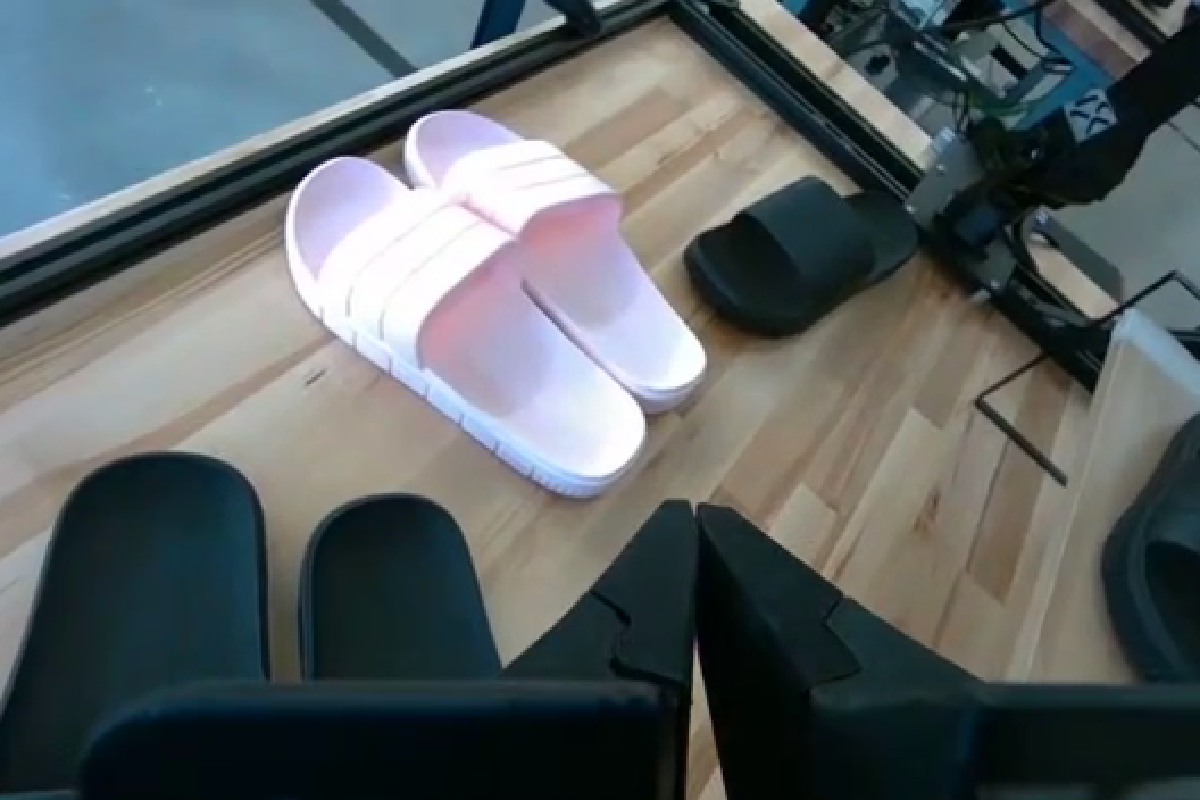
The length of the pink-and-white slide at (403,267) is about 9.5 in.
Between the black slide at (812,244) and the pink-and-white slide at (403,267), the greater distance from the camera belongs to the black slide.
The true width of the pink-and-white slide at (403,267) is 4.1 in.
